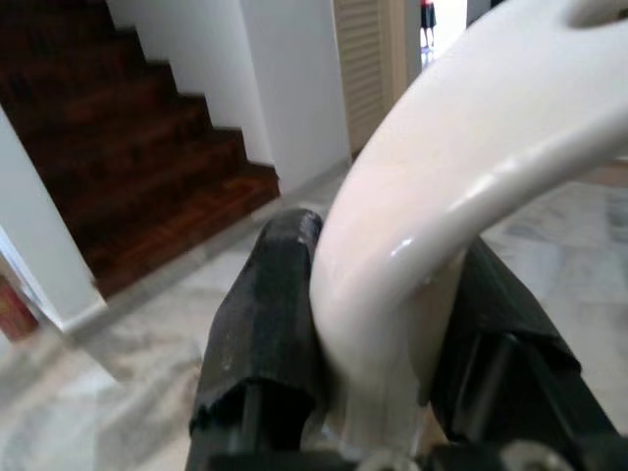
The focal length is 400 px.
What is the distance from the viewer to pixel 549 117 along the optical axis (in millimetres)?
64

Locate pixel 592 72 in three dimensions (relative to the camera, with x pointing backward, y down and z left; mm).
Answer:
(-64, -25, -44)

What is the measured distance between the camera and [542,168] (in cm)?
6.7

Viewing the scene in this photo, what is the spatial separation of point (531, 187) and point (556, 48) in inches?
0.92

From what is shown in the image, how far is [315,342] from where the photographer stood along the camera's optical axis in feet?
0.220

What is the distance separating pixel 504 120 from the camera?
6.9 centimetres

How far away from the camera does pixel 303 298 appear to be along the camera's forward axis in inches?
2.69

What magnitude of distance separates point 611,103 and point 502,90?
16 millimetres

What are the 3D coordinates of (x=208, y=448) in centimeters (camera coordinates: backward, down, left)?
(-8.2, 4.5, 2.2)

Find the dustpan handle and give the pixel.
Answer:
(432,207)

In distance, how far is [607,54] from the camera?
66 mm

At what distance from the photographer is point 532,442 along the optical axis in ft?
0.270

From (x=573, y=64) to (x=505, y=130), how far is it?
0.046 feet

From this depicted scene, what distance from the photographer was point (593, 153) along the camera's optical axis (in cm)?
6.5

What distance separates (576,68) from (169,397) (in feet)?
3.868
